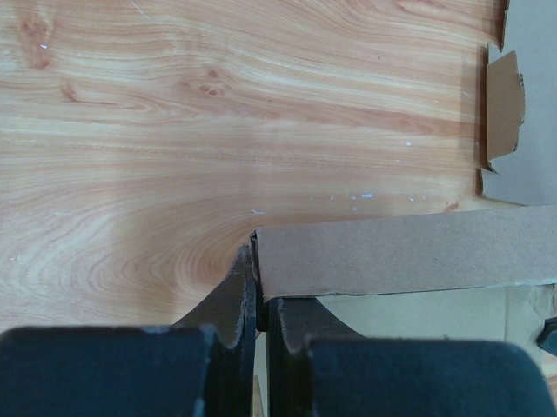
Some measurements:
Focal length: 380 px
45 cm: is the spot at pixel (392, 321) farther than that from the camera? Format: JSON -> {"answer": false}
Find the distance between the upright cardboard wall @ (430, 252) and the camera. Measure in centimetres. Format: JSON -> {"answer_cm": 10.1}
Between the upright cardboard wall @ (430, 252) and the spot at pixel (70, 348), how far is it (centimetres)? Format: JSON -> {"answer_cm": 9.1}
does the spot at pixel (229, 142) sit closer to the lens than the spot at pixel (479, 49) does
Format: JSON -> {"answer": true}
Give me the depth of the spot at pixel (442, 46). Measure in centimetres. Format: JSON -> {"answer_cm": 29.5}
Which is farther away in this picture, the spot at pixel (70, 348) or the spot at pixel (412, 171)? Format: JSON -> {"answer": "spot at pixel (412, 171)"}
